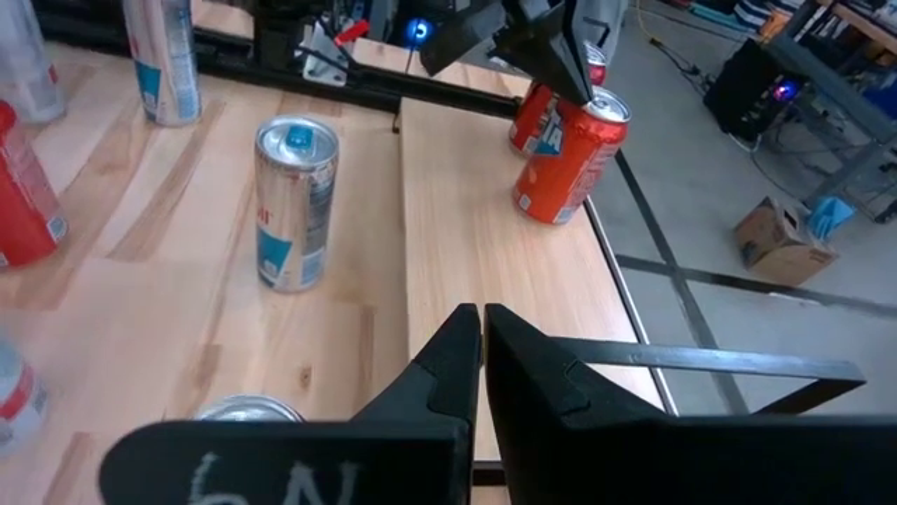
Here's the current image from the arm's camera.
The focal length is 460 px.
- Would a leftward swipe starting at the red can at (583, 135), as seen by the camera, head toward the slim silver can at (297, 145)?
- Yes
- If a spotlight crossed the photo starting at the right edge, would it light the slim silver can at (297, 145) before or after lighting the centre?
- After
